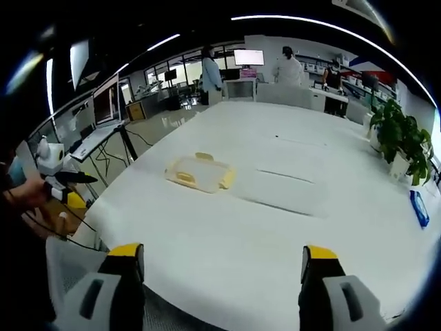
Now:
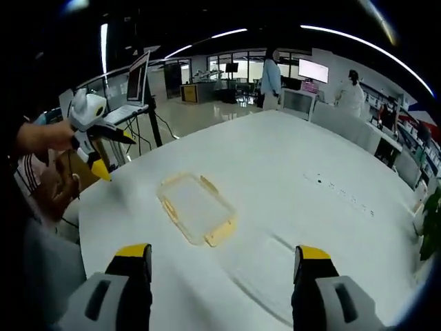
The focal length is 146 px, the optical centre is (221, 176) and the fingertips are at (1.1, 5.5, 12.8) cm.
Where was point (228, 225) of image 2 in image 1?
[230, 173]
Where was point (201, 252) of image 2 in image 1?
[219, 195]
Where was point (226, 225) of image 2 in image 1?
[229, 173]
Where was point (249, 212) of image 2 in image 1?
[239, 163]
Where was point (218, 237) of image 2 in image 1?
[228, 181]
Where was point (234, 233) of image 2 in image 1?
[236, 176]
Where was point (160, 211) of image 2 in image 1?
[175, 185]
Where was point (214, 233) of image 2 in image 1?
[224, 178]
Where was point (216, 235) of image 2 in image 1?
[226, 179]
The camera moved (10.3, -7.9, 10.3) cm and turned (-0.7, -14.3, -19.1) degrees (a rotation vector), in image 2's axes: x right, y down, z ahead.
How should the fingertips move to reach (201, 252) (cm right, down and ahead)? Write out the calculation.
Match in image 1: (219, 195)
Lens distortion: too large to triangulate
Estimated depth ~ 21.8 cm
Right of the camera ~ -3.4 cm
Down from the camera ~ 12.7 cm
Offset = (right, down, depth) - fingertips = (-3.4, 12.7, 21.8) - (1.1, 5.5, 12.8) = (-4.5, 7.2, 9.0) cm
If I closed now, would that point be between the fingertips? no
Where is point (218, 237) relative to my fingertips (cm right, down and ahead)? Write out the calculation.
Match in image 1: (228, 181)
Lens distortion: too large to triangulate
Estimated depth ~ 23.6 cm
Right of the camera ~ -0.6 cm
Down from the camera ~ 10.5 cm
Offset = (right, down, depth) - fingertips = (-0.6, 10.5, 23.6) - (1.1, 5.5, 12.8) = (-1.7, 5.0, 10.8) cm
If I closed now, would that point be between the fingertips? no
